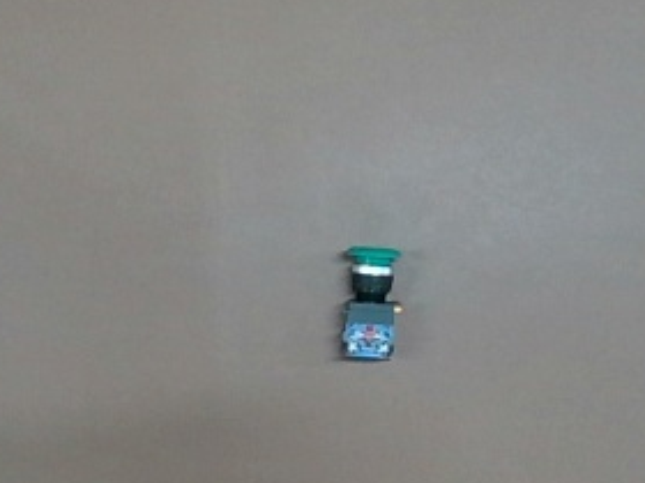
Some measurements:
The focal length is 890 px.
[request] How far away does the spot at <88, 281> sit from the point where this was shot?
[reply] I'd say 25.5 inches.
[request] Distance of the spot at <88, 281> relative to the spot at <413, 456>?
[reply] That's roughly 10.6 inches.
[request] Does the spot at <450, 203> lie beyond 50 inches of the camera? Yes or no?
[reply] No.
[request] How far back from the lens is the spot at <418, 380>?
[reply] Close to 25.4 inches.
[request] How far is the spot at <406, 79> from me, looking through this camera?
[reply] About 25.7 inches.
